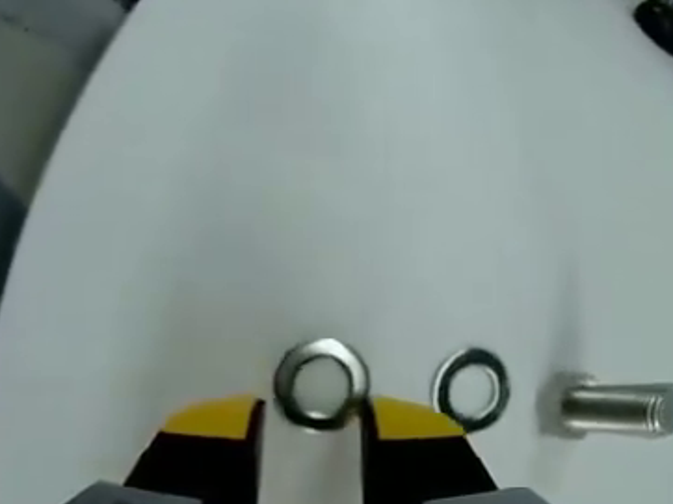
pixel (136,382) depth from viewpoint (centimeters) ... 13.3
pixel (138,188) distance from viewpoint (centimeters) ... 15.4
range to pixel (158,138) (centimeters) ... 16.2
measured depth of pixel (8,108) (centimeters) ... 15.2
